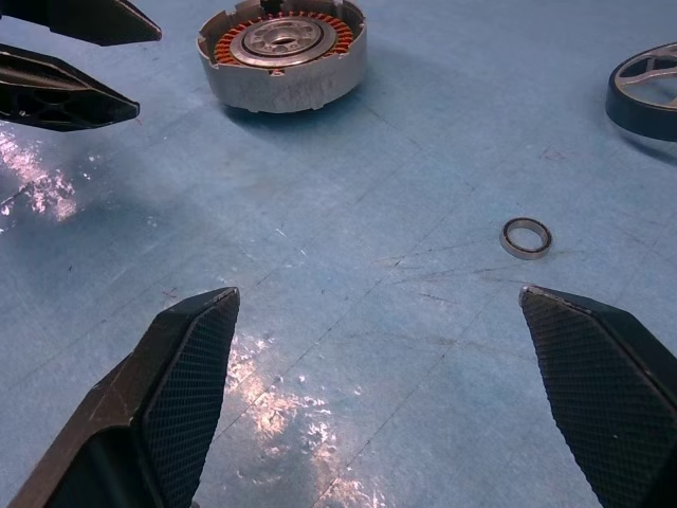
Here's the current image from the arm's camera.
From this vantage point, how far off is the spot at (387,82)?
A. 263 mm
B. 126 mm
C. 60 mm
A
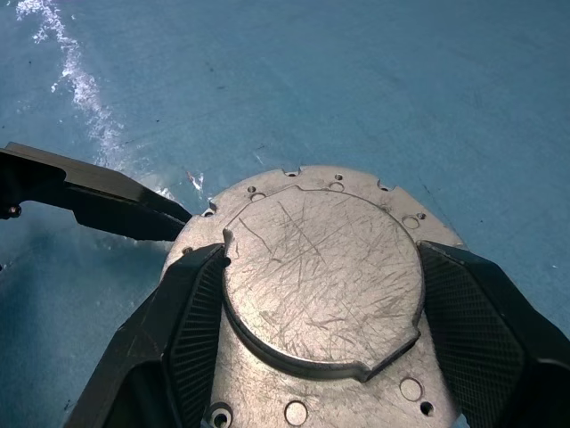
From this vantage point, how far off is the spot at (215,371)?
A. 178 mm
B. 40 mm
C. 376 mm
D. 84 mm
D
